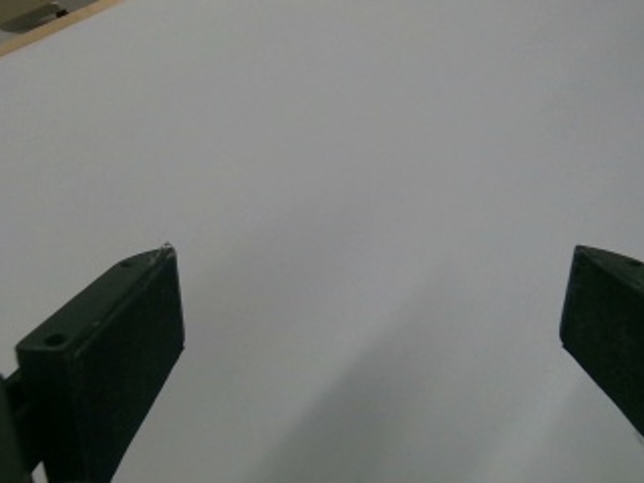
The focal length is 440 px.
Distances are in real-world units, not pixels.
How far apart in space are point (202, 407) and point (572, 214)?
16.8 cm

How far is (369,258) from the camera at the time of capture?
0.605 feet

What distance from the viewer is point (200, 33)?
0.332 meters

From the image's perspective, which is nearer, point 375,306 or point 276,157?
point 375,306

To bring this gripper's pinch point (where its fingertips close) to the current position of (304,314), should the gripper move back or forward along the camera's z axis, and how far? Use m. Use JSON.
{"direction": "forward", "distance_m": 0.059}

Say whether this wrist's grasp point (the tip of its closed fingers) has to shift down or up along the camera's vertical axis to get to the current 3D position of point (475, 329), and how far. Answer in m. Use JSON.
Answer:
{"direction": "down", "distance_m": 0.025}

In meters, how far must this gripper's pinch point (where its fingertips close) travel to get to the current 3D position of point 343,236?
0.081

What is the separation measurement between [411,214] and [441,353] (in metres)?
0.066

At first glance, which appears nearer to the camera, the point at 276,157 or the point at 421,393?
the point at 421,393

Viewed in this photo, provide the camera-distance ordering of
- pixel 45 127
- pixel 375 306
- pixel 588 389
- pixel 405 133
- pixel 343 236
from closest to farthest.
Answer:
1. pixel 588 389
2. pixel 375 306
3. pixel 343 236
4. pixel 405 133
5. pixel 45 127

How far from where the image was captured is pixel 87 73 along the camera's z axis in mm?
315

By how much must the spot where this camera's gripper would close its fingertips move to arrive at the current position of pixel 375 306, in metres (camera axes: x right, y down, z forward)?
(0.011, 0.018, 0.057)

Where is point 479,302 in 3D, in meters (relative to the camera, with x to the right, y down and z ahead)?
(0.060, 0.023, 0.165)

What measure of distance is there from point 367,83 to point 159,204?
0.140 meters

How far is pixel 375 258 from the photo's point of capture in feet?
0.603

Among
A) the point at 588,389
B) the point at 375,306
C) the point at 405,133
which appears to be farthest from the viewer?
the point at 405,133

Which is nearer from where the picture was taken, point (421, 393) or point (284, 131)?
point (421, 393)

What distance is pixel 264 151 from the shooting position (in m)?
0.236

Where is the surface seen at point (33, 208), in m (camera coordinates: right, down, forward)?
(-0.153, -0.018, 0.232)

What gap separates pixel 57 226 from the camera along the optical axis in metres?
0.221

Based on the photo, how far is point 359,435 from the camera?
142 millimetres

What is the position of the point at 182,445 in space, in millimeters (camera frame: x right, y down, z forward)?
(-47, 69, 147)

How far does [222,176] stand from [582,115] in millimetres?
188

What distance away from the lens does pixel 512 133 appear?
220mm

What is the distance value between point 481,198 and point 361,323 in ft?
0.270

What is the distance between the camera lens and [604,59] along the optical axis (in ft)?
0.816
